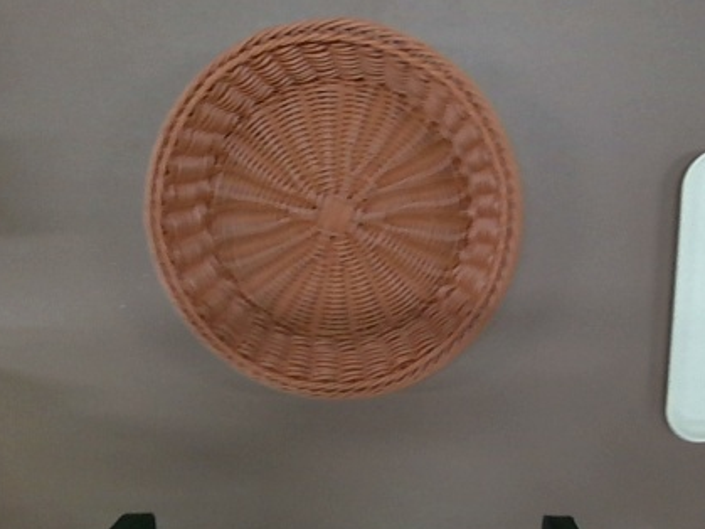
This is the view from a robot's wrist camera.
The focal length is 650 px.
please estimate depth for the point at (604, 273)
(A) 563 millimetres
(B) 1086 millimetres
A
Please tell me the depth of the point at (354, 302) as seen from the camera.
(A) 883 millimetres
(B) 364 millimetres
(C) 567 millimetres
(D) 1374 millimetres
C
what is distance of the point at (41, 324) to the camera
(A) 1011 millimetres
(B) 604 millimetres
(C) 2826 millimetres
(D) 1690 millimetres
B
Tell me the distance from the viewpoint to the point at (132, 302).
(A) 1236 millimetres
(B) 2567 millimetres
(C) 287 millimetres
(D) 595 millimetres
D
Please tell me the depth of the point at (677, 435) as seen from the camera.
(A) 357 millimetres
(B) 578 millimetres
B
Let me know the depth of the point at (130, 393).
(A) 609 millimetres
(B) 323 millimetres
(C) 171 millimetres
A
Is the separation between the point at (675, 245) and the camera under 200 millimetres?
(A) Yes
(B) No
B
